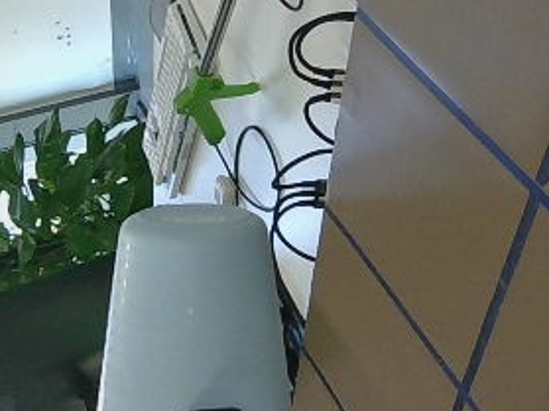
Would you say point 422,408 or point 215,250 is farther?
point 422,408

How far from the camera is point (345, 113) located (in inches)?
33.55

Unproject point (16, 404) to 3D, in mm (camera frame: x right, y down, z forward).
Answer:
(-333, 256, 1201)

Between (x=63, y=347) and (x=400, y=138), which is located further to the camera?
(x=63, y=347)

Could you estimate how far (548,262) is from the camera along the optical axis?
0.65 m

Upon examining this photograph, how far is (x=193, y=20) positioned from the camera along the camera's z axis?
52.20 inches

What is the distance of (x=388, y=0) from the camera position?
2.395 feet

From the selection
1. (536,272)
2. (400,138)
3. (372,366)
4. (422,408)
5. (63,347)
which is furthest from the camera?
(63,347)

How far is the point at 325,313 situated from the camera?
1.03 metres

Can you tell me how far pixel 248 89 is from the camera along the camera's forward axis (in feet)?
3.91

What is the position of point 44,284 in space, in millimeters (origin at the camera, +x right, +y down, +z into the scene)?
(-267, 91, 1063)

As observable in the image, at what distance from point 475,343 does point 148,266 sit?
0.47 m

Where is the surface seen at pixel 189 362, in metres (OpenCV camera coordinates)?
(-0.031, 0.058, 0.344)

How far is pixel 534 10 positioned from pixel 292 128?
573mm

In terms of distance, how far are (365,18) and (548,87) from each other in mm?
218

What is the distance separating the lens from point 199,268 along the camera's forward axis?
0.35 meters

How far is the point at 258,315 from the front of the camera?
1.162 ft

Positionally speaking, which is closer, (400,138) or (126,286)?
(126,286)

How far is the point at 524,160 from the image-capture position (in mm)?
640

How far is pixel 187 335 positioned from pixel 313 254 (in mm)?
761

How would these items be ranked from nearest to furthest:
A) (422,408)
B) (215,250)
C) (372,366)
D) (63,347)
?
(215,250) → (422,408) → (372,366) → (63,347)

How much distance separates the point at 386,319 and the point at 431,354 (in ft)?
0.22

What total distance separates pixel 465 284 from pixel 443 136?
0.406 feet
